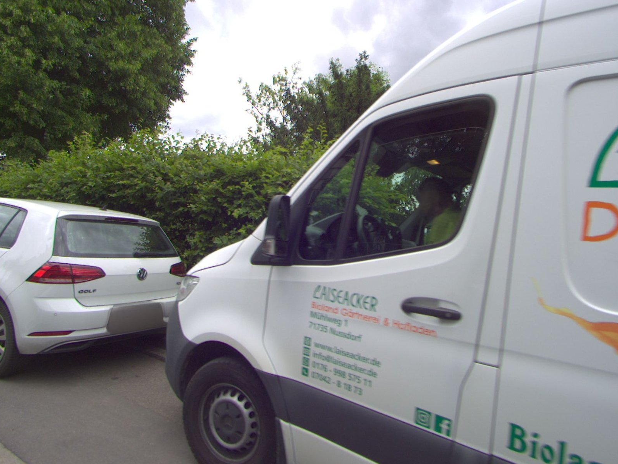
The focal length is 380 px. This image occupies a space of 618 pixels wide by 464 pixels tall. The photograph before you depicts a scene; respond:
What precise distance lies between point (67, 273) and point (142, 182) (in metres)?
2.34

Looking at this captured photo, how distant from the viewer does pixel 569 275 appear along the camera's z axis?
1.16 meters

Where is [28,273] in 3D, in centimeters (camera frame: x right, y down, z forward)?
(-225, 32, 312)

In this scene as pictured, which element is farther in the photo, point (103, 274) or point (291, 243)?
point (103, 274)

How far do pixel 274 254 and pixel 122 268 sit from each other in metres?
2.31

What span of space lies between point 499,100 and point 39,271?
3401mm

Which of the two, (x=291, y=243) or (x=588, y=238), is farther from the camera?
(x=291, y=243)

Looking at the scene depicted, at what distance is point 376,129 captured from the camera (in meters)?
1.85

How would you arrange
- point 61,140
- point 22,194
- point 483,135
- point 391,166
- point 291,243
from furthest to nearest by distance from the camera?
1. point 61,140
2. point 22,194
3. point 391,166
4. point 291,243
5. point 483,135

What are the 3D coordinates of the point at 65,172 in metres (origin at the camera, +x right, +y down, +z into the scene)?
(-4.06, -0.95, 6.49)

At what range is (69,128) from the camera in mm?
11366

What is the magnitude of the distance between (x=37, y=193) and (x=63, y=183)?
3.57 ft

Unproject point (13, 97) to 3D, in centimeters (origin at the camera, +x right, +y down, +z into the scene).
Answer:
(-790, -346, 1051)

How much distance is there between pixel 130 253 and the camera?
3.61 metres

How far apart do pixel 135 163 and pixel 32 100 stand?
7.48 m

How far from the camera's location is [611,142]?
1.29m

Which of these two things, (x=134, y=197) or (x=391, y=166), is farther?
(x=134, y=197)

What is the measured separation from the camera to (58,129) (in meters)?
11.5

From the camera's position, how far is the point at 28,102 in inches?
409

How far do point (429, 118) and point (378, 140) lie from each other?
0.29 meters

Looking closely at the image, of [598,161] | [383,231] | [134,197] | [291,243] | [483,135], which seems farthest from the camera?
[134,197]

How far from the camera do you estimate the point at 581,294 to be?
1.26 meters

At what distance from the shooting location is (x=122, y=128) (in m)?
14.8
